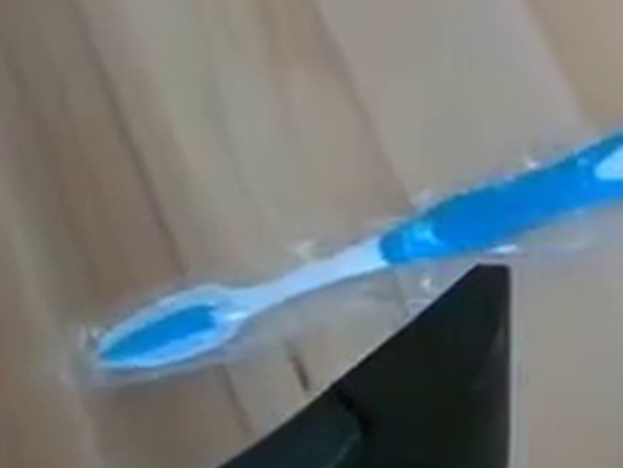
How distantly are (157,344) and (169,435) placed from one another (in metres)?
0.024

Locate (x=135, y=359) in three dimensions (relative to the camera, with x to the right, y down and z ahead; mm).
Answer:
(-36, 26, 227)

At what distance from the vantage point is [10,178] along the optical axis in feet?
0.850

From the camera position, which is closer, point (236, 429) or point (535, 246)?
point (535, 246)

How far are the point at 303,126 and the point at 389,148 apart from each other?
21 millimetres

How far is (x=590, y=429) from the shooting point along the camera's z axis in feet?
0.662

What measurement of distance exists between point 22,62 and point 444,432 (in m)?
0.216

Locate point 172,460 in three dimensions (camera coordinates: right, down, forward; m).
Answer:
(-0.029, 0.049, 0.235)

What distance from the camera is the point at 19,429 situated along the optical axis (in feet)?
0.819

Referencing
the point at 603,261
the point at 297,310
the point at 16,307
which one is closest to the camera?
the point at 603,261

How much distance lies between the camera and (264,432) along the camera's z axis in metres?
0.228

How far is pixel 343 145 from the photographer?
229 mm

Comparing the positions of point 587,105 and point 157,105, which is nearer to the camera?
point 587,105

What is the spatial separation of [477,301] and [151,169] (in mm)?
161

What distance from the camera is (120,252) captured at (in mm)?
246

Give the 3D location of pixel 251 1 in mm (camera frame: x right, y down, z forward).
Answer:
(-14, -55, 242)

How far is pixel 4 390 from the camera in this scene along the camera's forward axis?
0.252 metres

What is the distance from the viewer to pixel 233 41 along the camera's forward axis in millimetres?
242

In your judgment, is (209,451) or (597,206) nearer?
(597,206)

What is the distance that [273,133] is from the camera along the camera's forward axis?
0.773ft

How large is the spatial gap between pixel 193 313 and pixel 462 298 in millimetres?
132

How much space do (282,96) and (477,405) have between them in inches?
6.49

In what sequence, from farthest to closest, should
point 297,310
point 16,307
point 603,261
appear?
point 16,307 → point 297,310 → point 603,261
